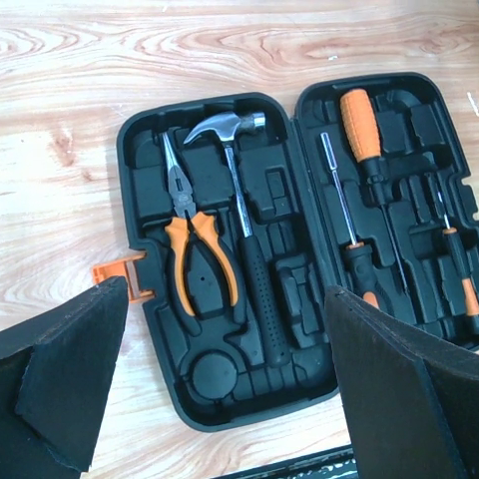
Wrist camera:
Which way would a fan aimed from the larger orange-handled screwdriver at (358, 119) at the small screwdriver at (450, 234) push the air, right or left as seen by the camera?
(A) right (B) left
A
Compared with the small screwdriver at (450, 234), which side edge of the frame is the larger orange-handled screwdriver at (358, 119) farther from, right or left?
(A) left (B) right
B
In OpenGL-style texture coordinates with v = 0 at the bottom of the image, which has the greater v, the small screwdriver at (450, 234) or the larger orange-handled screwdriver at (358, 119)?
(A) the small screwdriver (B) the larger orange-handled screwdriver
B
